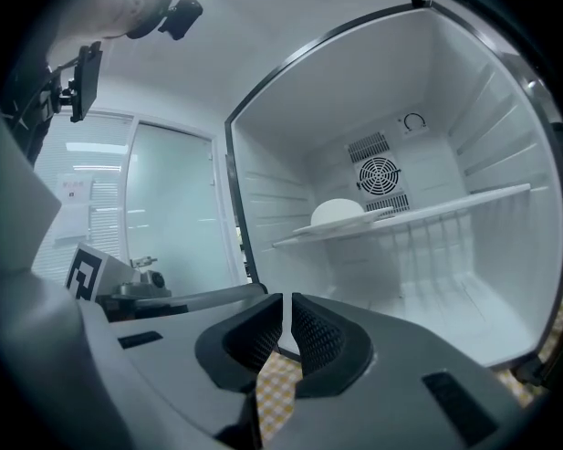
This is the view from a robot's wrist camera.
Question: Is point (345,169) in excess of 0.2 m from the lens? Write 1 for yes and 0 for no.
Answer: 1

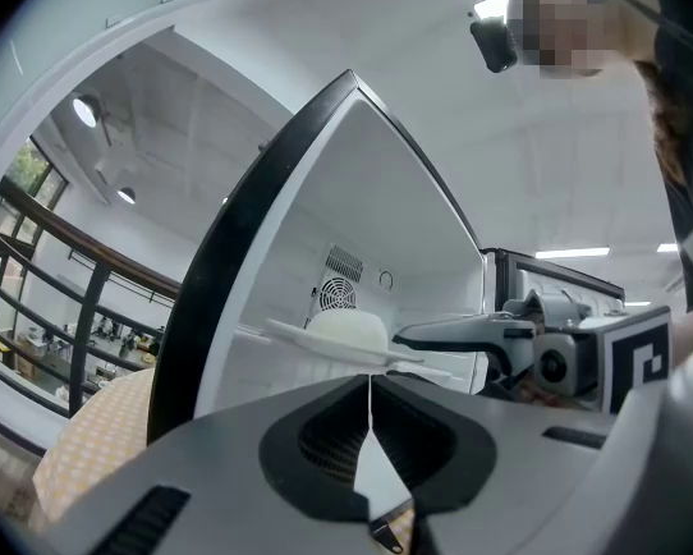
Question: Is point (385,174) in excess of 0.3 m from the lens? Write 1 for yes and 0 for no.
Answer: 0

